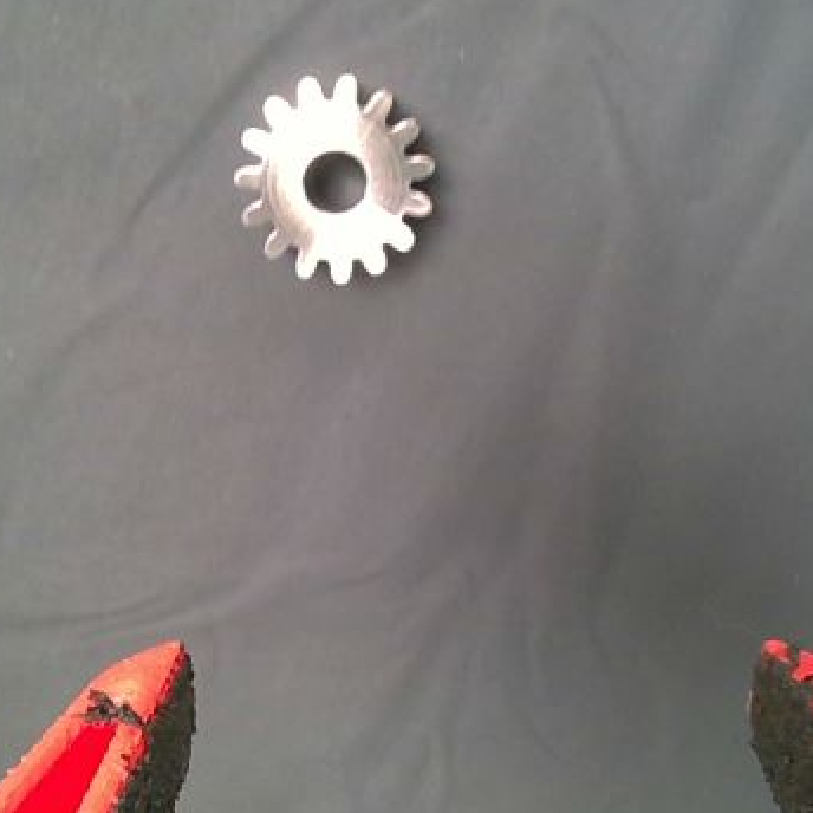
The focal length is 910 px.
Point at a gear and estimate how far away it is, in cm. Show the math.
Pixel: (313, 128)
Edges: (274, 95), (384, 248)
Size in the image = sqrt((384 - 274)^2 + (248 - 95)^2) = 188 px
Real size: about 4.9 cm
Distance = focal length * real size / size in the image = 910 * 4.9 / 188 = 23.7 cm
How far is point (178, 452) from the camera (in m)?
0.280
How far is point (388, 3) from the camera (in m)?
0.236
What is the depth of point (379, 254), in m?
0.249
